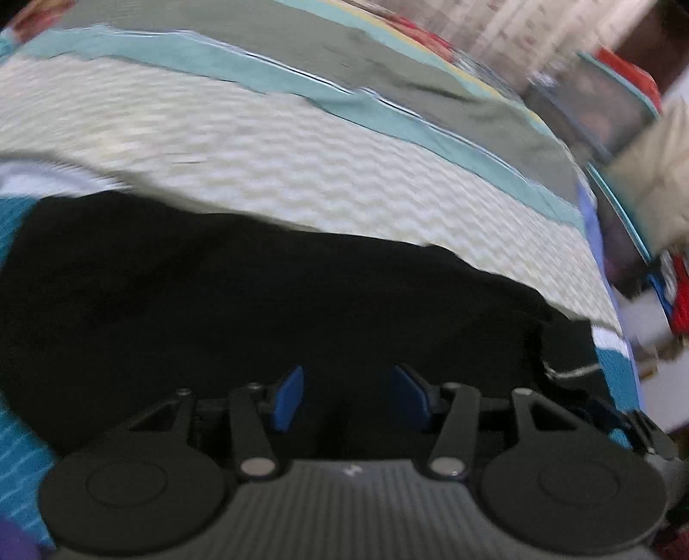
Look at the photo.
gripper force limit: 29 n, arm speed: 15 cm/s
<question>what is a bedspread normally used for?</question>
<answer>it's used to cover a bed and keep it neat and warm.</answer>
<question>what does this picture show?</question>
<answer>a gripper is held over a dark piece of clothing or fabric spread out on a bed with a striped, textured cover.</answer>
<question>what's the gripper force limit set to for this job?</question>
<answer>the gripper force limit is 29 n.</answer>
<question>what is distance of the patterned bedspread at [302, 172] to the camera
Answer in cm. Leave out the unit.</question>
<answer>33.9</answer>
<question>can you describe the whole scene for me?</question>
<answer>a large black piece of fabric, maybe a garment, lies across a bed covered in white, grey and teal bands. a black gripper with two blue-tipped fingers reaches in from the bottom of the view. the background on the right is blurry and cluttered, with some red items and a pale curtain-like cloth.</answer>
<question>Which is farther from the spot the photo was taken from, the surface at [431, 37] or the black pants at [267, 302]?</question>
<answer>surface at [431, 37]</answer>
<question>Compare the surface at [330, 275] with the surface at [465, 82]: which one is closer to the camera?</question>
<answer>surface at [330, 275]</answer>
